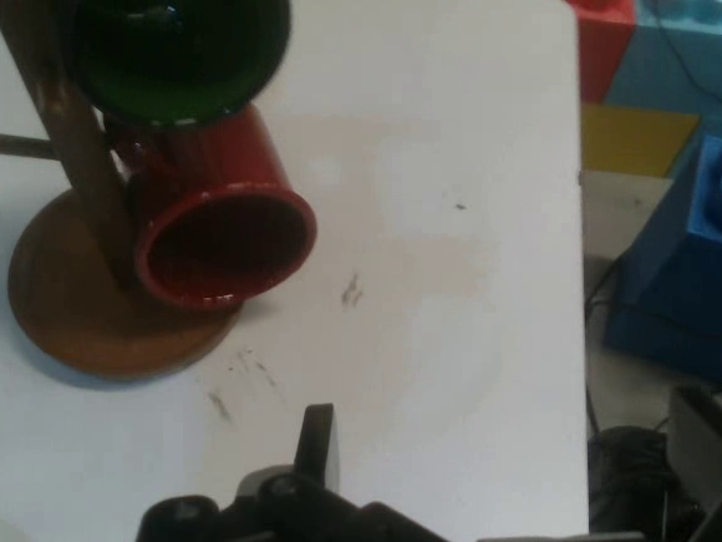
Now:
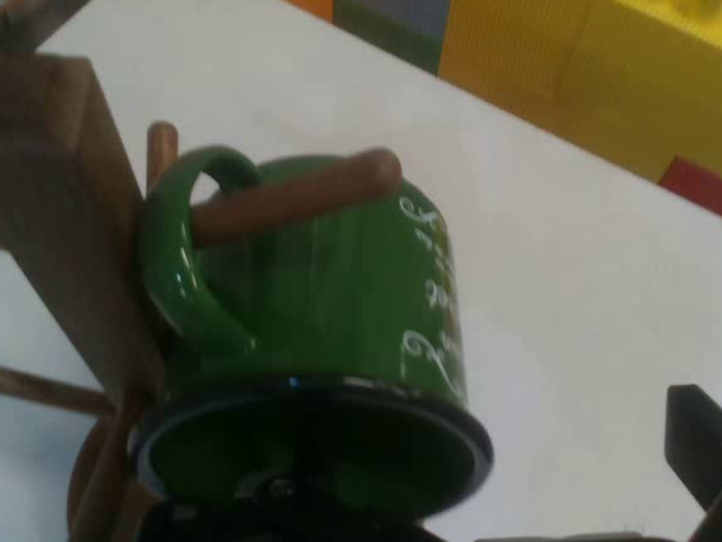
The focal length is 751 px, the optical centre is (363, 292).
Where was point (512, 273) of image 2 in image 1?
[298, 70]
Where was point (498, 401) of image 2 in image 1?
[321, 158]
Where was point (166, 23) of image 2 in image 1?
out of view
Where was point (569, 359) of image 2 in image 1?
[362, 114]
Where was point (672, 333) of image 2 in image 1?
[428, 73]
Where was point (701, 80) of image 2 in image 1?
out of view
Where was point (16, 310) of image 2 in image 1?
out of view
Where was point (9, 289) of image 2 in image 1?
out of view
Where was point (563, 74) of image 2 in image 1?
out of view
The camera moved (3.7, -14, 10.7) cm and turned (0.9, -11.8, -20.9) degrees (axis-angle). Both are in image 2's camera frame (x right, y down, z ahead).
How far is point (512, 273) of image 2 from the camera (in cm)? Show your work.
Match in image 1: (298, 70)
Lens distortion: small
With the camera's turn undone = (298, 70) rotated by (-0.9, 11.8, 20.9) degrees = (532, 99)
Parallax in y = 99 - 273 = -174 px
Pixels from centre = 99 - 292 = -193 px
Depth = (focal length * move down - pixels from centre * move ahead) / parallax = (751 * (-14) - (-193) * 10.7) / (-174) = (-10514 - (-2065.1)) / (-174) = -8448.9 / (-174) = 48.6 cm
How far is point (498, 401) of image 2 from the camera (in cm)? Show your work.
Match in image 1: (321, 158)
Lens distortion: small
With the camera's turn undone = (321, 158) rotated by (-0.9, 11.8, 20.9) degrees = (523, 190)
Parallax in y = 190 - 401 = -211 px
Pixels from centre = 190 - 292 = -102 px
Depth = (focal length * move down - pixels from centre * move ahead) / parallax = (751 * (-14) - (-102) * 10.7) / (-211) = (-10514 - (-1091.4)) / (-211) = -9422.6 / (-211) = 44.7 cm
